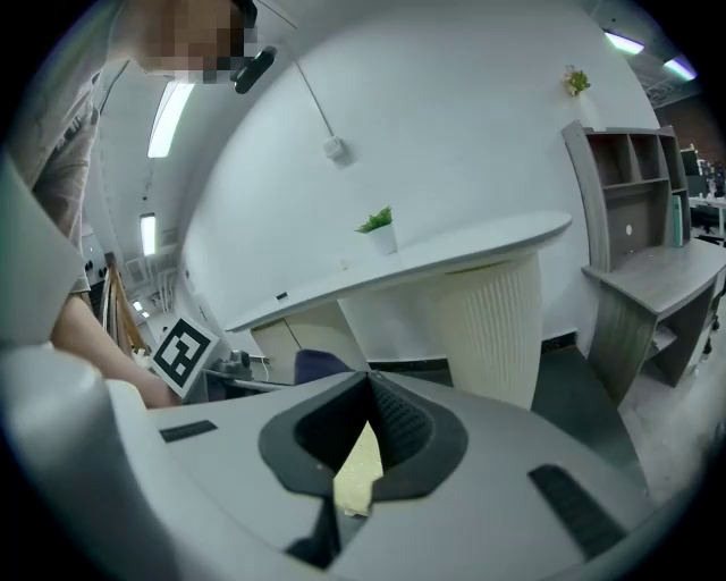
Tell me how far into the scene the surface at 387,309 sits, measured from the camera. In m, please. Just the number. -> 0.948
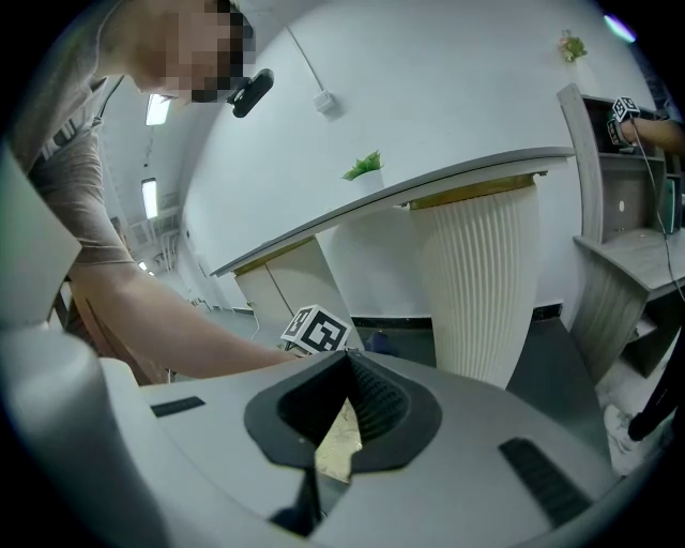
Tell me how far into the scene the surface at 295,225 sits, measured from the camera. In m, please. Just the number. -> 0.965
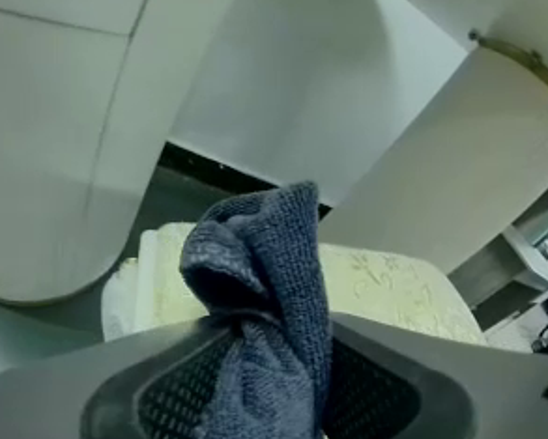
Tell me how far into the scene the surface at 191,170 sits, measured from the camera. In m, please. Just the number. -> 0.876
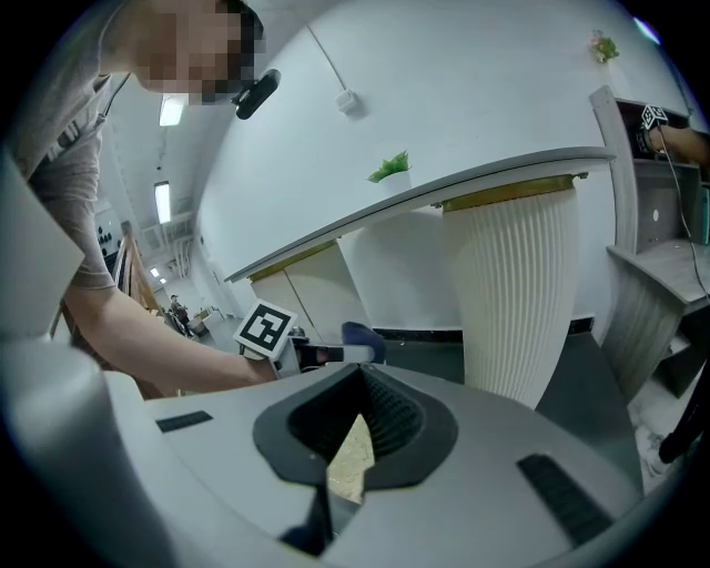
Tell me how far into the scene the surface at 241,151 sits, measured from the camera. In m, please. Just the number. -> 0.951
